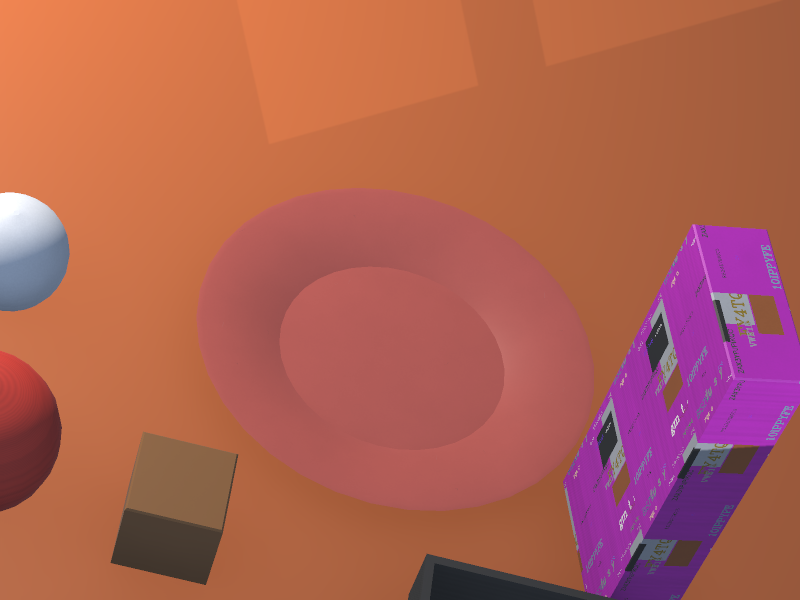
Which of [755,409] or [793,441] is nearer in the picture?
[755,409]

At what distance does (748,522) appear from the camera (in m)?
1.164

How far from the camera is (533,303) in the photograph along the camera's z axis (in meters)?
1.206

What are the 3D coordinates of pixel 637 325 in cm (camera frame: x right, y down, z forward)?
(12.4, 1.3, 123.1)

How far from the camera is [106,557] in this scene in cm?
106.2

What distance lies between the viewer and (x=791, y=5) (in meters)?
1.430

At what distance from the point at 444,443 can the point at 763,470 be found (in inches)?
6.62

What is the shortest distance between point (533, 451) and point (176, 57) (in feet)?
1.006

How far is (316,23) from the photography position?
4.326 feet

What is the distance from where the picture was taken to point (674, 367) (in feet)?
3.344

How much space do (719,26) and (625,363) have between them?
0.386 metres

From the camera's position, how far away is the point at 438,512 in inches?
44.18

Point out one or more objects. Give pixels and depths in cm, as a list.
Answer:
- plate (395, 349): 117.5 cm

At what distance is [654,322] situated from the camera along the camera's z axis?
3.428 ft

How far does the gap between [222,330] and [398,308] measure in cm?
9.9

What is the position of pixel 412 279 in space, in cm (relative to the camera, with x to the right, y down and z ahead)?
(0.6, -1.1, 120.8)

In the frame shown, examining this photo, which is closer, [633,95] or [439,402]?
[439,402]

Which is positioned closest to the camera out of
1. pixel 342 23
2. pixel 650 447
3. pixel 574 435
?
pixel 650 447
